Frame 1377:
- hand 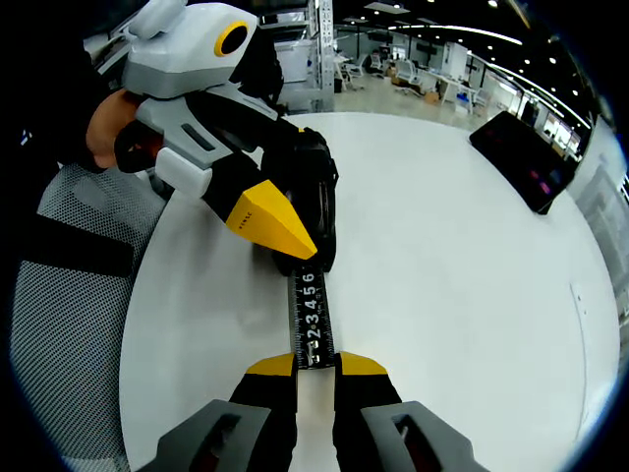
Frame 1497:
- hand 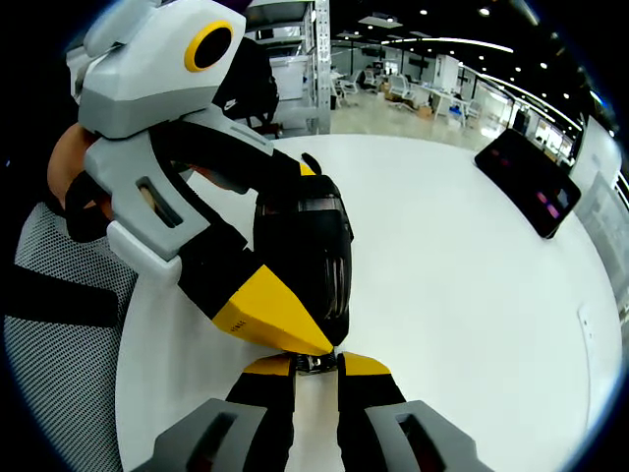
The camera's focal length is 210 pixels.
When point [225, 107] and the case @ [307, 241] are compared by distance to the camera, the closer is the case @ [307, 241].
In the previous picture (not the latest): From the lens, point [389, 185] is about 9 inches away.
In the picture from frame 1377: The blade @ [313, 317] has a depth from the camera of 5 inches.
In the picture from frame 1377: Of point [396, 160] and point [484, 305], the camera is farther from point [396, 160].
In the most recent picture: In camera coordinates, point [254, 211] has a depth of 9 inches.
